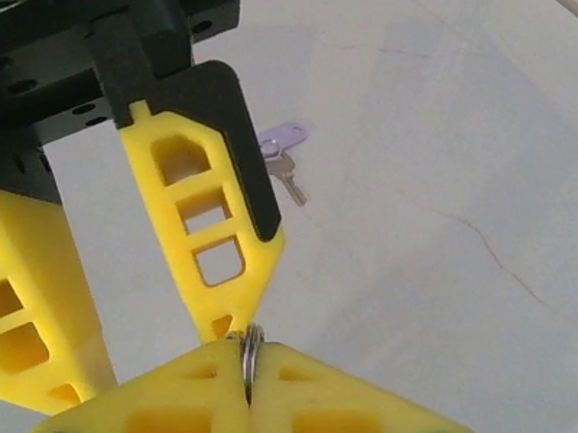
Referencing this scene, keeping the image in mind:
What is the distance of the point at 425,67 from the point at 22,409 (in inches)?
16.83

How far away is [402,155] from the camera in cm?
43.5

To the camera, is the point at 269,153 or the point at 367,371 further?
the point at 269,153

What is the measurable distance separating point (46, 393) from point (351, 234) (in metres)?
0.271

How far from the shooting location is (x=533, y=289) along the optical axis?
366 mm

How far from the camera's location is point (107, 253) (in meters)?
0.331

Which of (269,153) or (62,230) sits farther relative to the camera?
(269,153)

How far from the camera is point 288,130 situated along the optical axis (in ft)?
1.417

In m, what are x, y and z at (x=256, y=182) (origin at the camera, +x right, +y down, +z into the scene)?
(-0.007, -0.007, 0.117)

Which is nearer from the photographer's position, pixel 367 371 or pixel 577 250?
pixel 367 371

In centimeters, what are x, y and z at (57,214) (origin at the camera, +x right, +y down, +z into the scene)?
(-6.3, -0.1, 15.0)

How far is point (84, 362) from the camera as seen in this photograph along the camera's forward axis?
0.122 m

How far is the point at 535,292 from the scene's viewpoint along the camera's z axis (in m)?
0.365

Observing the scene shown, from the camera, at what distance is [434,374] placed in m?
0.315

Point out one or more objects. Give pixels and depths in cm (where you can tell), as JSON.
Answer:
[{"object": "pale purple key", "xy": [279, 137], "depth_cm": 42.4}, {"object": "keyring", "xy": [249, 345]}]

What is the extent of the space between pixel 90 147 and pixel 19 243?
0.293 m

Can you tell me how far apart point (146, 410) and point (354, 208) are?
32.4 cm

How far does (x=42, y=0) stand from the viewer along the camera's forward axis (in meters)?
0.102
